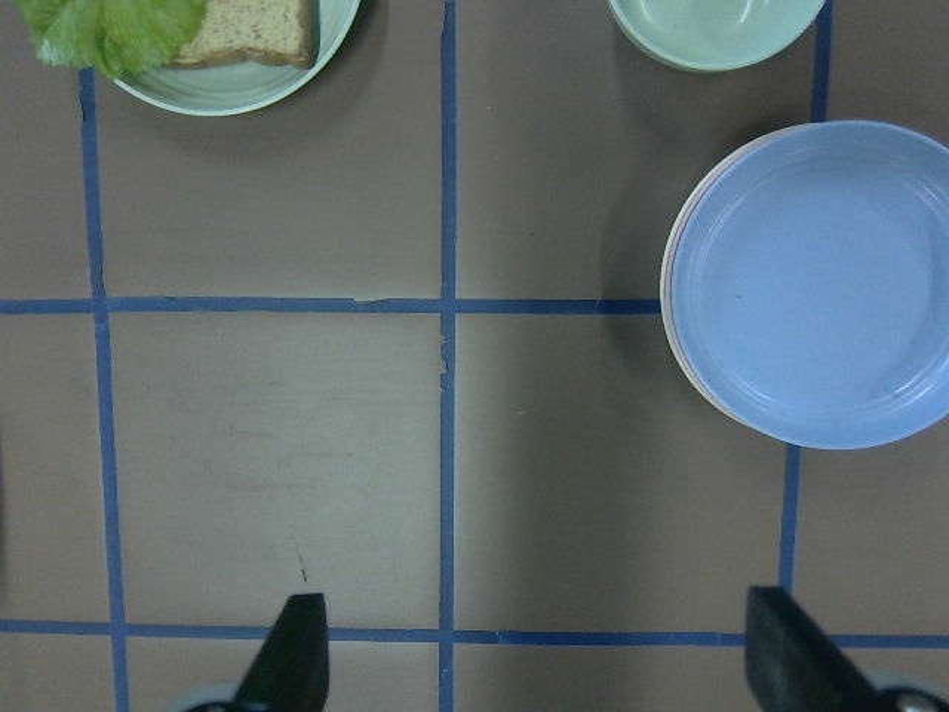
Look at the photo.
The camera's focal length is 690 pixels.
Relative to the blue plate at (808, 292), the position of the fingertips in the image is lower.
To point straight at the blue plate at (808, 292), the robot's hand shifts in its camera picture up.
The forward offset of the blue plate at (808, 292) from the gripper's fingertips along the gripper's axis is 12.0 in.
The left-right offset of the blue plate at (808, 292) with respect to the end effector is 8.2 in to the right.
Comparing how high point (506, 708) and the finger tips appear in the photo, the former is lower.
